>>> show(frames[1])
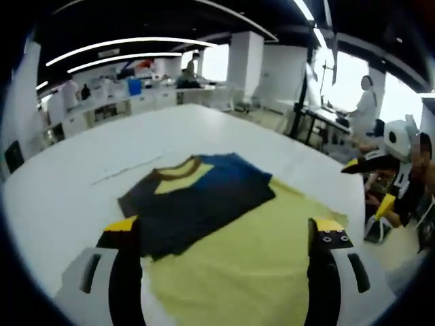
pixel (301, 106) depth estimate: 707 mm
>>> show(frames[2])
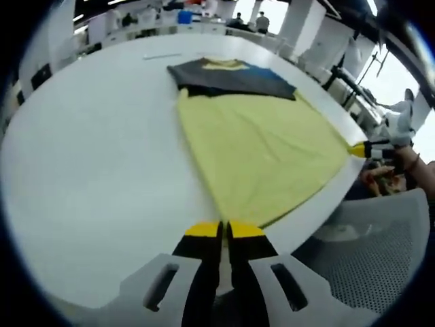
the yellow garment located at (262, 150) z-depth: 191 mm
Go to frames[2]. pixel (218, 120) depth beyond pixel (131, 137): 41 mm
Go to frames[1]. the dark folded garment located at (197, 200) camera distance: 271 mm
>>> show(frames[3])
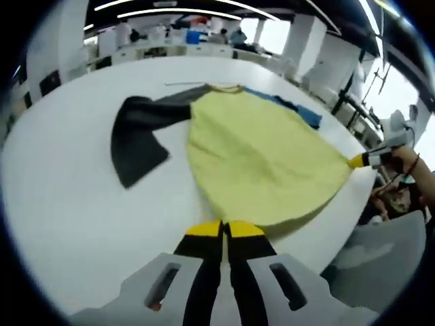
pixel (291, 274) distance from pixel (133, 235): 159 mm
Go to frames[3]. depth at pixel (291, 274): 44 mm
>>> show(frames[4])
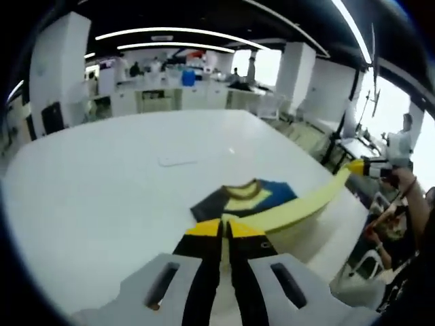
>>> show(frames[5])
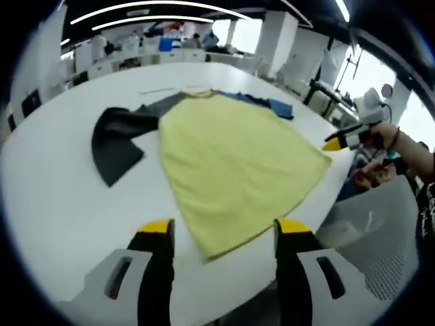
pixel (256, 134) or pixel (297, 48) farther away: pixel (297, 48)
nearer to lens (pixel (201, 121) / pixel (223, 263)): pixel (223, 263)
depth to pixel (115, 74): 596 mm
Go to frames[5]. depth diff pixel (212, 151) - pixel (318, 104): -1269 mm
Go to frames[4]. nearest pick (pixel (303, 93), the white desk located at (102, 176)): the white desk located at (102, 176)
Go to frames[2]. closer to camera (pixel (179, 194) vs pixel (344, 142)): pixel (179, 194)
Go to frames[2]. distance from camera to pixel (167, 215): 126 mm
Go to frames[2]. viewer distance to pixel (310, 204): 162 mm
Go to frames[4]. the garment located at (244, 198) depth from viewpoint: 401 mm
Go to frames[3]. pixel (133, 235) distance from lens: 124 mm
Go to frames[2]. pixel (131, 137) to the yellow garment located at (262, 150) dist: 178 mm
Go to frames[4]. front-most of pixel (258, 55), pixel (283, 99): pixel (283, 99)
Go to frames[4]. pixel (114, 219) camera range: 265 mm
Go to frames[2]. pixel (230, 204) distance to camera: 140 mm
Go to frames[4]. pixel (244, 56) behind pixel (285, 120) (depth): 2001 mm
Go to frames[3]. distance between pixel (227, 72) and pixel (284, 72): 2259 mm
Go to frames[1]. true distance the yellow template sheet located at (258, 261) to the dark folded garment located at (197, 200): 160 mm
